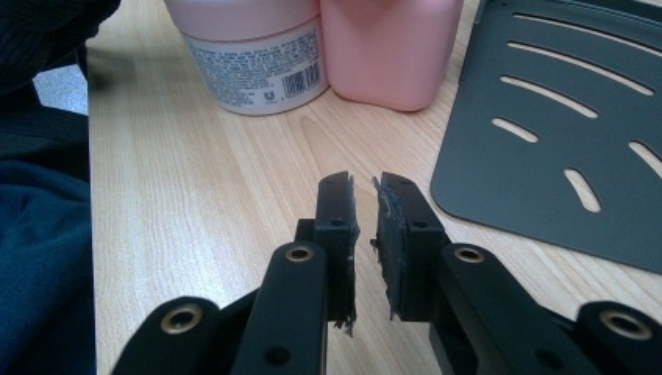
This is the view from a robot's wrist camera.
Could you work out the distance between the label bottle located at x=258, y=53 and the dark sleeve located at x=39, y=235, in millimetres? 159 millimetres
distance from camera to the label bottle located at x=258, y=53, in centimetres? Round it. 18 centimetres
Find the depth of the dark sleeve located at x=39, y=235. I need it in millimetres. 189 millimetres
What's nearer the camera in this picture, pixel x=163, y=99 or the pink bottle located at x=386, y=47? the pink bottle located at x=386, y=47
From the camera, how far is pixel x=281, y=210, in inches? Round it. 7 inches
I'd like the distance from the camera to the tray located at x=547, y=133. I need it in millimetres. 181 millimetres
